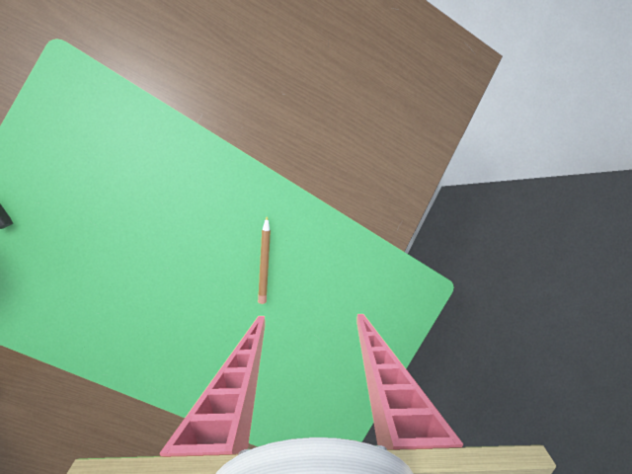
In camera coordinates, the pen at pixel (264, 263) has a depth of 36 cm.
The nearer to the camera, of the spot at pixel (560, 277) and the spot at pixel (504, 103), is the spot at pixel (560, 277).
The distance from the camera to the spot at pixel (115, 48) is 32 cm.
The range from the camera to the spot at pixel (159, 346) is 37 cm.
Out of the spot at pixel (127, 432) and the spot at pixel (432, 351), closest to the camera is the spot at pixel (127, 432).
In this image, the depth of the spot at pixel (247, 207) is roughly 36 cm.
